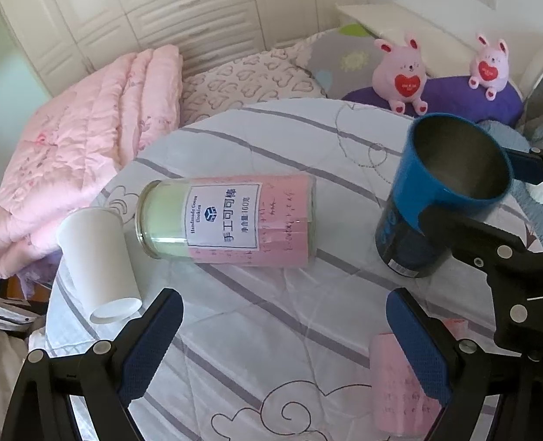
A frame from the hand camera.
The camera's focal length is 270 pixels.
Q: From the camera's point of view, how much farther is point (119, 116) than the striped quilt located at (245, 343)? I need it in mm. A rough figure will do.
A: 565
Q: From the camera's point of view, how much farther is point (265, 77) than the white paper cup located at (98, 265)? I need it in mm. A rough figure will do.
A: 902
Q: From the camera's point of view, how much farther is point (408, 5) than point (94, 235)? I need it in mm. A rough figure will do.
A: 786
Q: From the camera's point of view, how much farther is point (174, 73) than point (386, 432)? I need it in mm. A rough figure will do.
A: 827
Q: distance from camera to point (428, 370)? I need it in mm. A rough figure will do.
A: 67
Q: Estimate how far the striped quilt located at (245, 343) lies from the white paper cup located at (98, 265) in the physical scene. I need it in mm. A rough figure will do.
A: 132
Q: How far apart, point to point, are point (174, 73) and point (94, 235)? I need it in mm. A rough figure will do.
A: 1029
